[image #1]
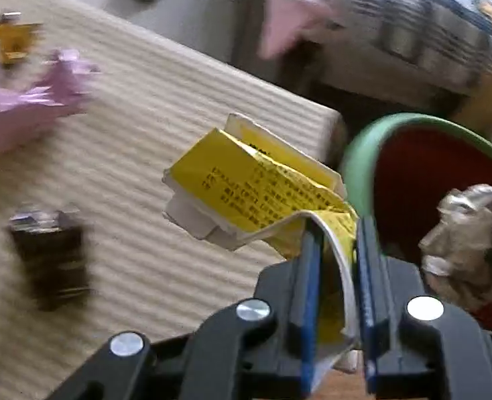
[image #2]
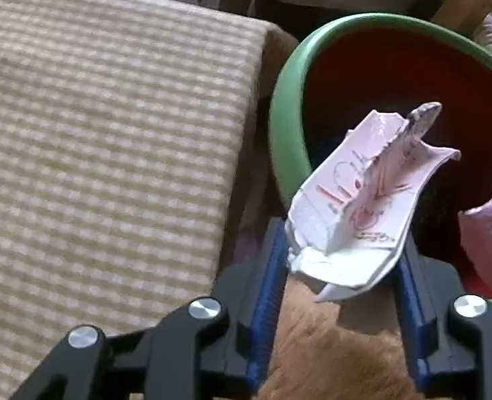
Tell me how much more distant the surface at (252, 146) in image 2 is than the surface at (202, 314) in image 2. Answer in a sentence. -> Along the optical axis, the surface at (252, 146) in image 2 is offset behind the surface at (202, 314) in image 2 by 198 millimetres.
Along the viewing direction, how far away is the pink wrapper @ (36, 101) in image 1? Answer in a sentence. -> The camera sees the pink wrapper @ (36, 101) in image 1 at a depth of 260 millimetres.
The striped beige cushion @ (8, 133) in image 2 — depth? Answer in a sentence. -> The camera sees the striped beige cushion @ (8, 133) in image 2 at a depth of 244 millimetres.
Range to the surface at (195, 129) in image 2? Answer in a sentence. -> The distance from the camera to the surface at (195, 129) in image 2 is 265 millimetres.
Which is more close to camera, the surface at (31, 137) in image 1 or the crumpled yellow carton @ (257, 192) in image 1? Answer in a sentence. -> Measured from the camera, the closer of the surface at (31, 137) in image 1 and the crumpled yellow carton @ (257, 192) in image 1 is the crumpled yellow carton @ (257, 192) in image 1.
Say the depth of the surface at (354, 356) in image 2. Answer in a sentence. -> The surface at (354, 356) in image 2 appears at a camera distance of 175 millimetres.
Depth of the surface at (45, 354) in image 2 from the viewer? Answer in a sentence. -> The distance between the lens and the surface at (45, 354) in image 2 is 203 millimetres.
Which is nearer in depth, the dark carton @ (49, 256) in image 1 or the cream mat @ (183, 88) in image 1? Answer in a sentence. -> Weighing the dark carton @ (49, 256) in image 1 against the cream mat @ (183, 88) in image 1 for camera distance, the nearer is the dark carton.
